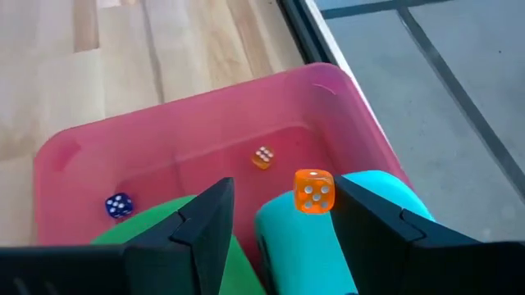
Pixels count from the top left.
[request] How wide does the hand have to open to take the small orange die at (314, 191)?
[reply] roughly 1.5 centimeters
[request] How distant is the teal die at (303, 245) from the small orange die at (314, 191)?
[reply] roughly 3.0 centimeters
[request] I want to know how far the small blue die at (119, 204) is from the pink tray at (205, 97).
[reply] roughly 9.7 centimeters
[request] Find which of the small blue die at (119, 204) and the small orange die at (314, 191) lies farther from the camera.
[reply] the small blue die
